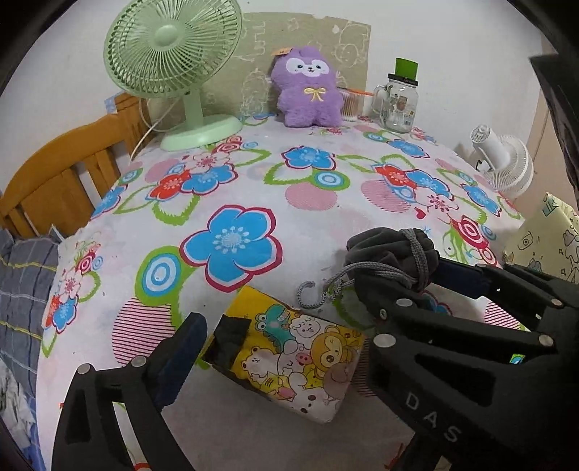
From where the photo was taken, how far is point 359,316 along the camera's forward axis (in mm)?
137

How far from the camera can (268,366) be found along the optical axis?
9.0cm

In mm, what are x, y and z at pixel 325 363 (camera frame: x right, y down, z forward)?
(15, 48, 89)

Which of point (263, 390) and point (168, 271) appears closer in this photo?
point (263, 390)

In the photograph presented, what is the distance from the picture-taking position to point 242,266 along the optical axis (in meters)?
0.163

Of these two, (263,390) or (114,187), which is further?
(114,187)

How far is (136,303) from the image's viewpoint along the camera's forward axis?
0.452 ft

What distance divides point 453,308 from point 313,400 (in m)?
0.130

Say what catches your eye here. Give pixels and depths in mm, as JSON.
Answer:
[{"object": "floral tablecloth", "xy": [253, 188], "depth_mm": 233}, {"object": "yellow cartoon-print soft pouch", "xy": [300, 359], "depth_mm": 91}]

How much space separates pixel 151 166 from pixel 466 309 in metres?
0.448

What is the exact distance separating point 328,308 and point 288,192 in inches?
5.29

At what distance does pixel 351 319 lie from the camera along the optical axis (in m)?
0.136

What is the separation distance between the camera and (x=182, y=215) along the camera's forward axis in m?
0.205

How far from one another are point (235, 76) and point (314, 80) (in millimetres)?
195

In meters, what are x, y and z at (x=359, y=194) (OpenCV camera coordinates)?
(0.074, -0.065, 0.230)

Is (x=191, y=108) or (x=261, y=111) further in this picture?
(x=261, y=111)

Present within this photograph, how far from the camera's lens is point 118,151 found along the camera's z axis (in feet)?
1.364

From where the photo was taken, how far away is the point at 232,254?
172 millimetres
